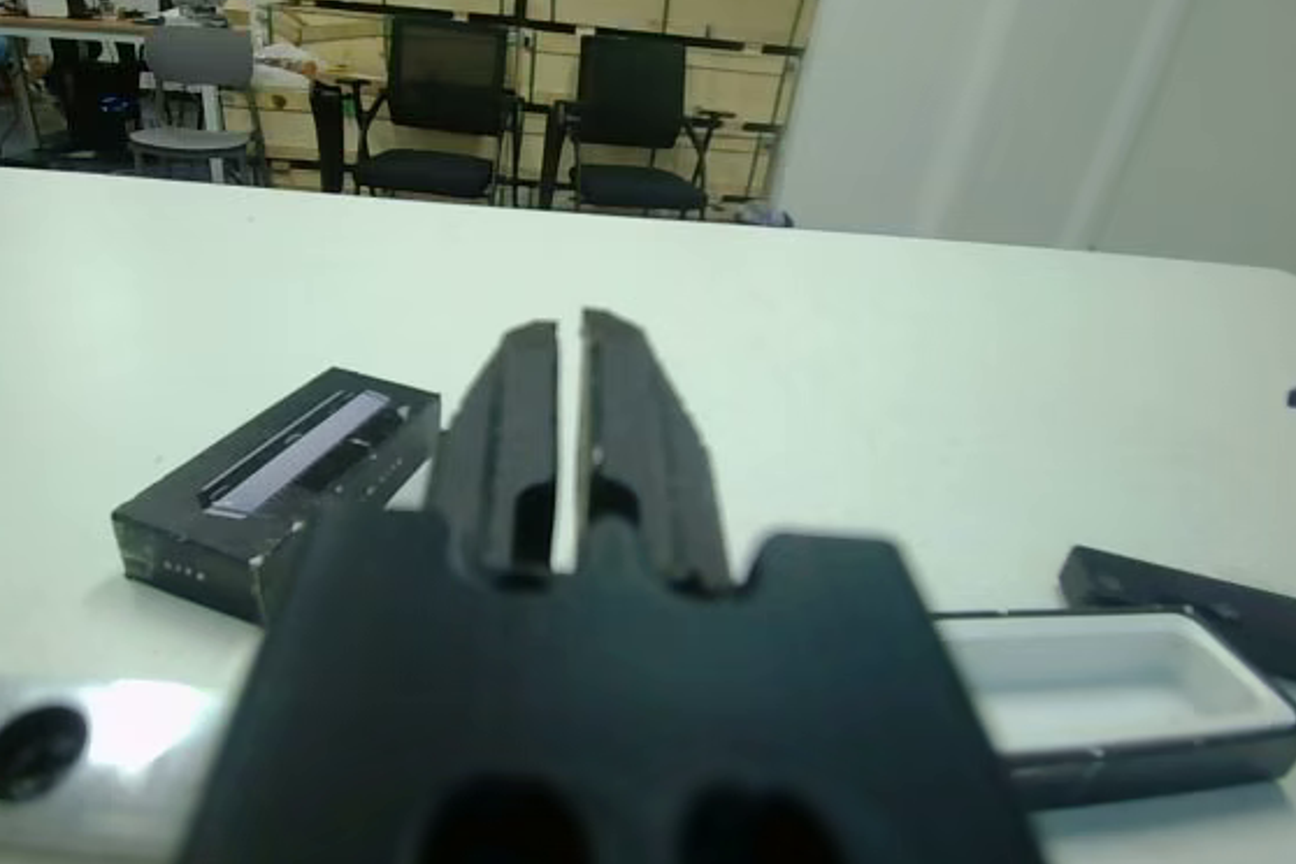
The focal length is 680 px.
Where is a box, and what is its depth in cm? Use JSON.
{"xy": [210, 535], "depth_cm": 19.9}
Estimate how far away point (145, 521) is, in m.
0.20
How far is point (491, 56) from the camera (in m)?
1.98
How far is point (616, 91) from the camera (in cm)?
198.4
